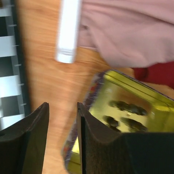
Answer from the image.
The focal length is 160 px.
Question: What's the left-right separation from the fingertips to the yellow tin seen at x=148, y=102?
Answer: For the yellow tin seen at x=148, y=102: 16.0 centimetres right.

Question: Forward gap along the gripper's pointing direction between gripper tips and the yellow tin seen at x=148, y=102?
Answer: 8.9 centimetres.

